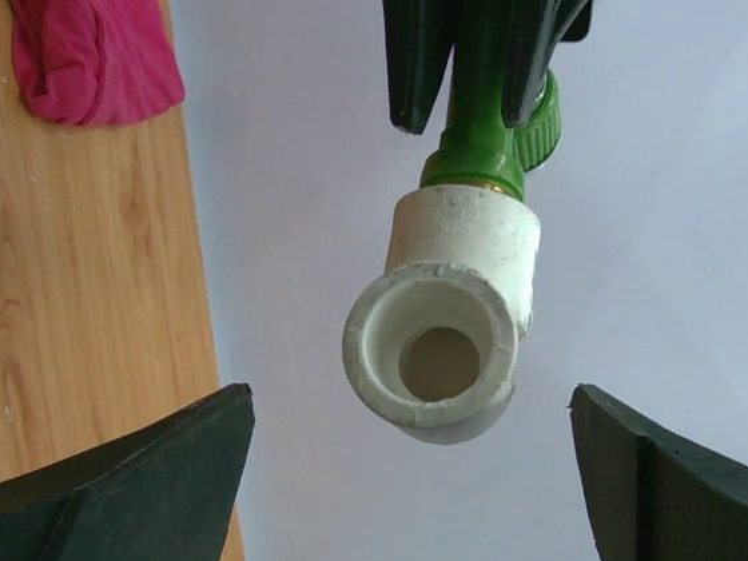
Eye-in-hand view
Question: Width across the fitting, please.
Answer: About 3.5 centimeters

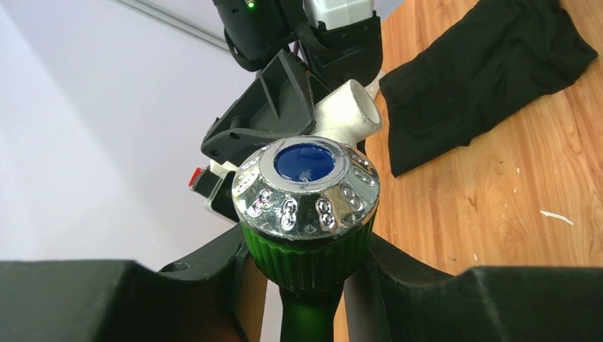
Question: Width across the round ribbed knob, please.
Answer: About 3.6 centimeters

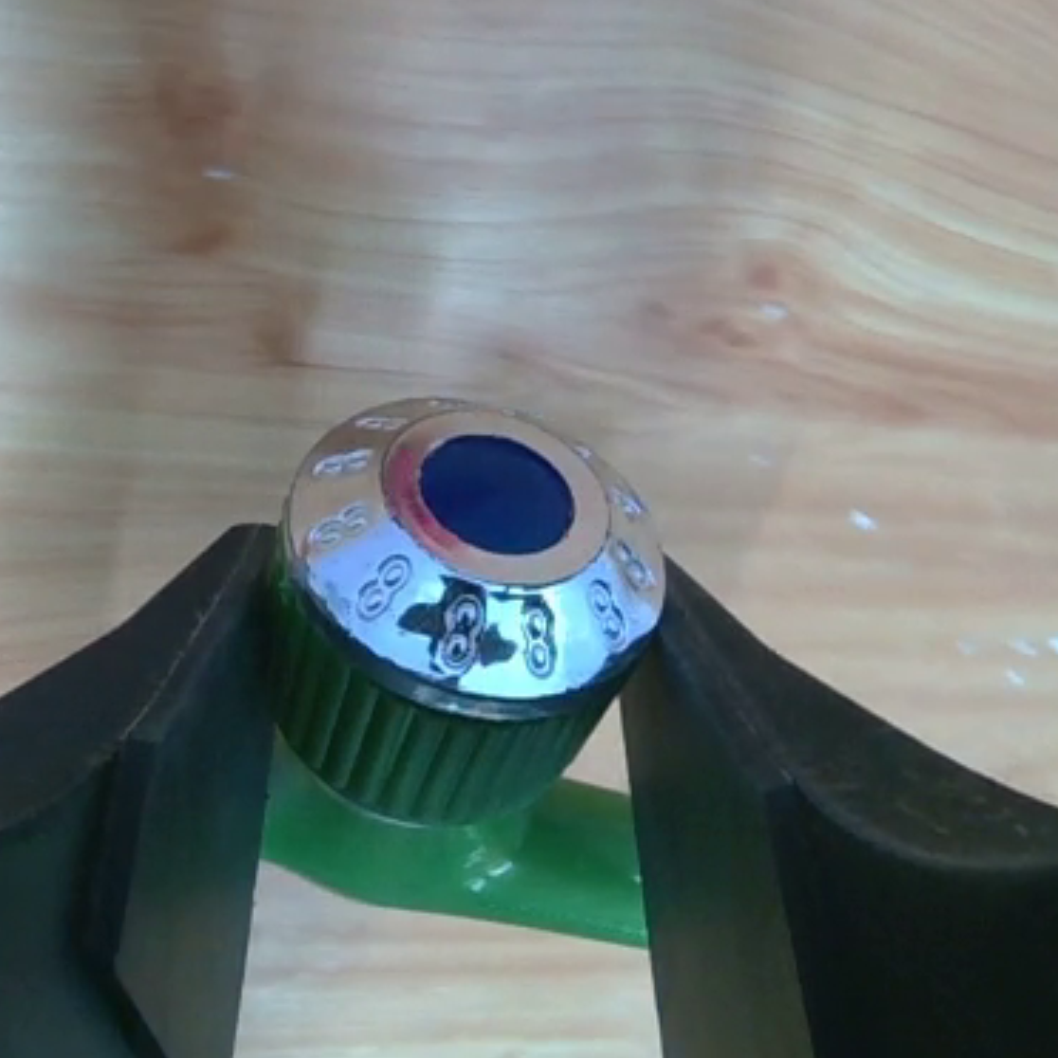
Question: Width across the ribbed knob, please.
Answer: About 3.5 centimeters

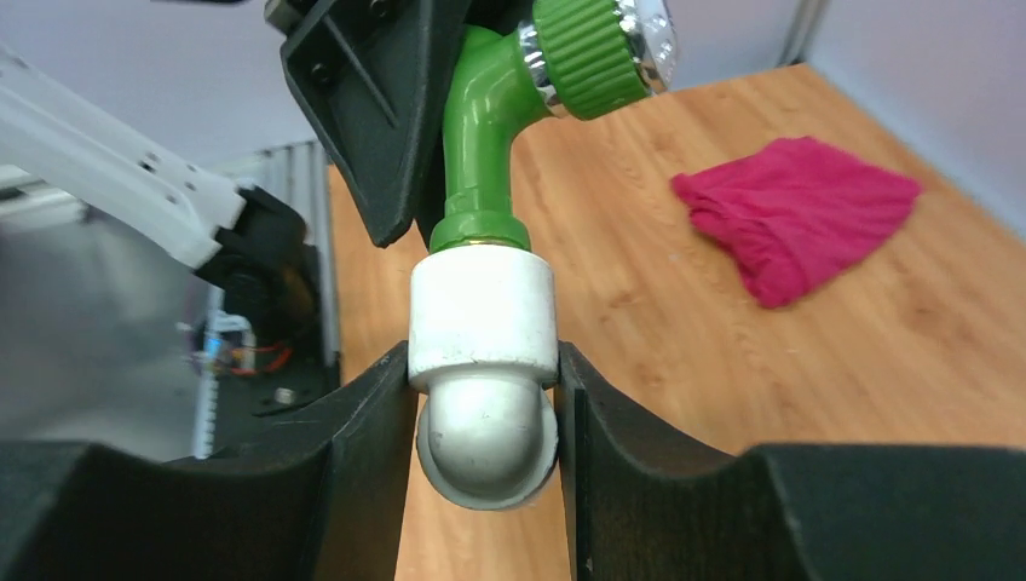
Question: Width across the white fitting, please.
Answer: About 3.5 centimeters

